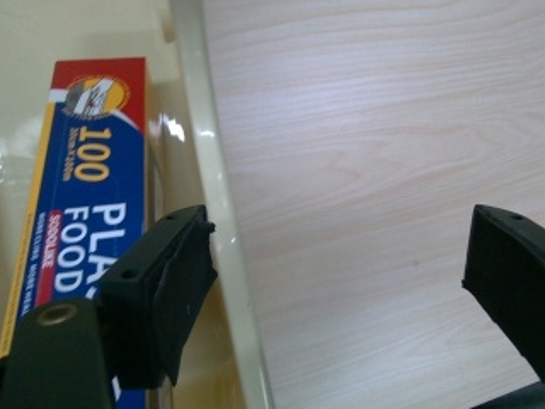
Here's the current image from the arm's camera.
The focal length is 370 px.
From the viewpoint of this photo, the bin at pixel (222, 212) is 5.6 inches away.
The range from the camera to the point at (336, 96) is 11.7 inches.
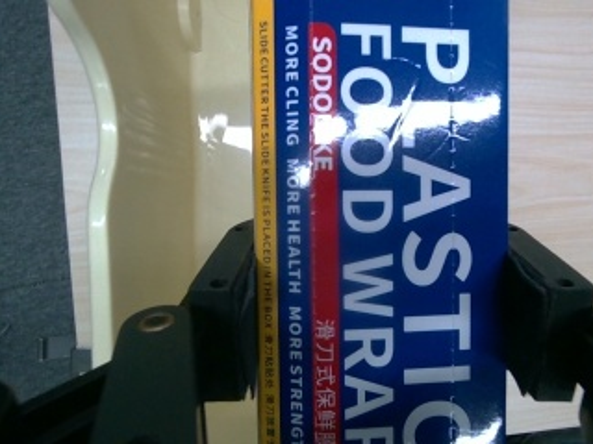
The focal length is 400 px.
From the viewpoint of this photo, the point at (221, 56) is 13.7 inches away.
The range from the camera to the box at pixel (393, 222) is 3.3 inches.
